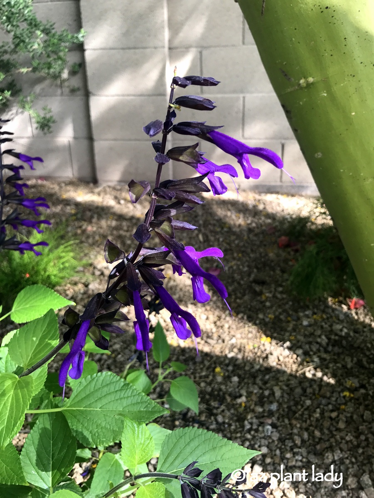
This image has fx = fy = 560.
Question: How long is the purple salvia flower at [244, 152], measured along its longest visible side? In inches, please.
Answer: Based on the photo, the length of the purple salvia flower at [244, 152] is estimated at 2.0 in.

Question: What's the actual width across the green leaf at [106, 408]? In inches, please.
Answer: Side to side, the width of the green leaf at [106, 408] is about 1.9 in.

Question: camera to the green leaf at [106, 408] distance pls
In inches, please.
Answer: The picture puts the green leaf at [106, 408] at a depth of 12.0 in.

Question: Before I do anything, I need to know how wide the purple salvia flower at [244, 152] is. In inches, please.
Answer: The real width of the purple salvia flower at [244, 152] is roughly 0.6 in.

